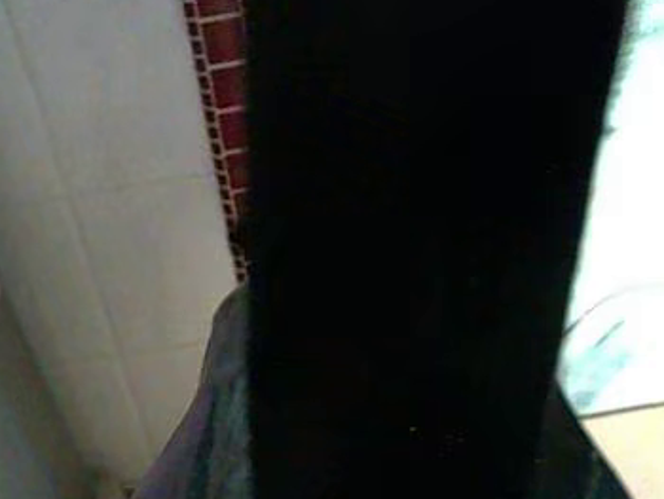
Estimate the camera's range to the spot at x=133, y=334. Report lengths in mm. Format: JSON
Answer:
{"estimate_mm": 1052}
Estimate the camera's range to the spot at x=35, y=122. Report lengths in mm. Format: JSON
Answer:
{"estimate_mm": 898}
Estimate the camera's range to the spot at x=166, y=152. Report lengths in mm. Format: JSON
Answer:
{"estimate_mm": 933}
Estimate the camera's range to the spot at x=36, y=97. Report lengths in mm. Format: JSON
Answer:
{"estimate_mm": 886}
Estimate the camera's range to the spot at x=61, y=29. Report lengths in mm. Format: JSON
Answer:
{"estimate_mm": 854}
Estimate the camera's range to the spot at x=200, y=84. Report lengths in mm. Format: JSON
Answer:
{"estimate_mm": 898}
